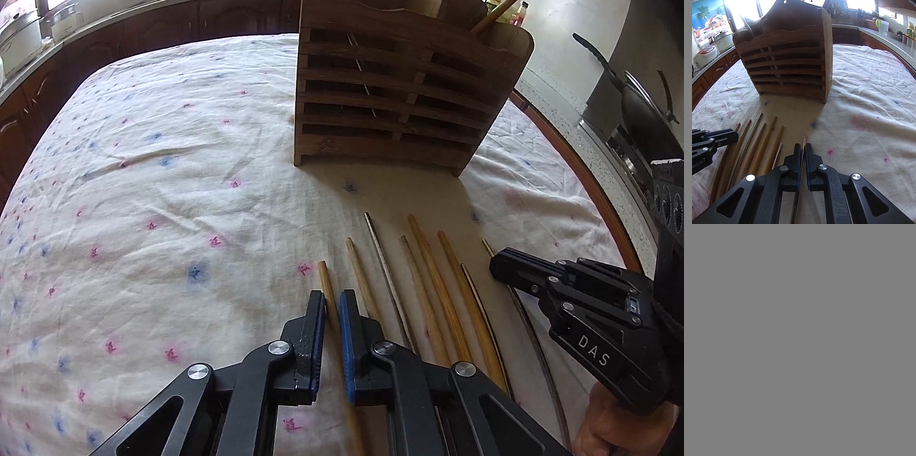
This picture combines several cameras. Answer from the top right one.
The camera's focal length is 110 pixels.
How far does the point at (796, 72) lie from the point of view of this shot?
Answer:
143 millimetres
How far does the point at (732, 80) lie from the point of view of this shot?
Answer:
301 millimetres
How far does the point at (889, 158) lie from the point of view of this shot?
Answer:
95 millimetres
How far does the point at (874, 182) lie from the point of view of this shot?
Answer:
83 millimetres
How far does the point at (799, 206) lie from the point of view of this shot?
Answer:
81 millimetres
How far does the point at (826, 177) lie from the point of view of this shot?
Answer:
66 millimetres
